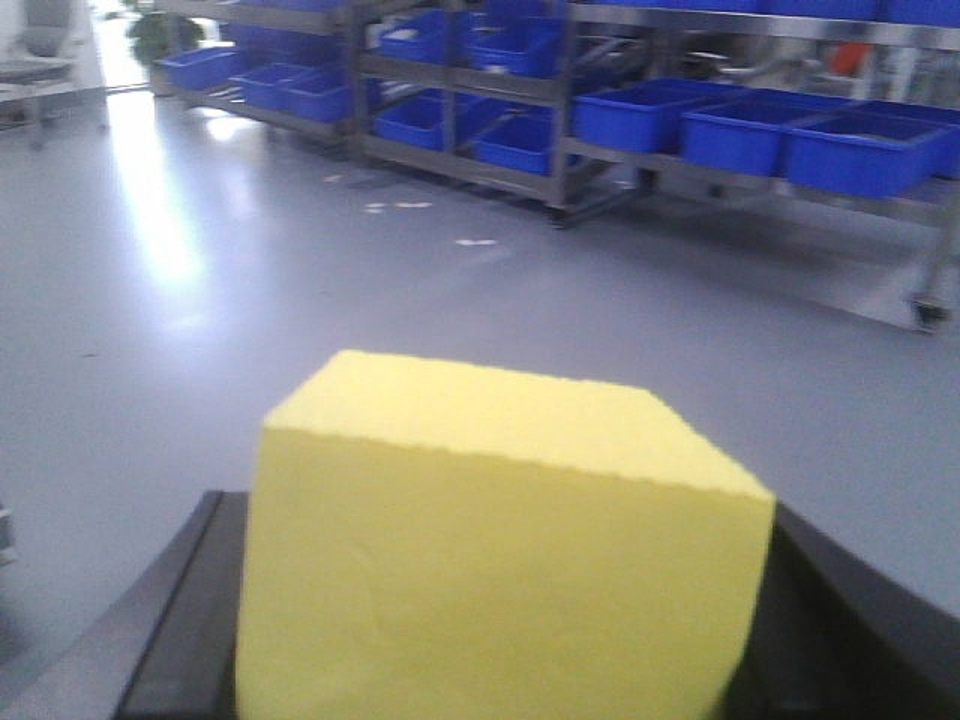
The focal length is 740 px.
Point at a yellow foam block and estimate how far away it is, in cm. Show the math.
Pixel: (482, 543)
Edge pixels: (250, 530), (758, 580)
Size in the image = sqrt((758 - 250)**2 + (580 - 530)**2) = 510 px
Real size ~ 5.5 cm
Distance = focal length * real size / size in the image = 740 * 5.5 / 510 = 8.0 cm
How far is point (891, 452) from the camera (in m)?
1.782
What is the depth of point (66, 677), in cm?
7.2
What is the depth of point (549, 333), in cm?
234.6
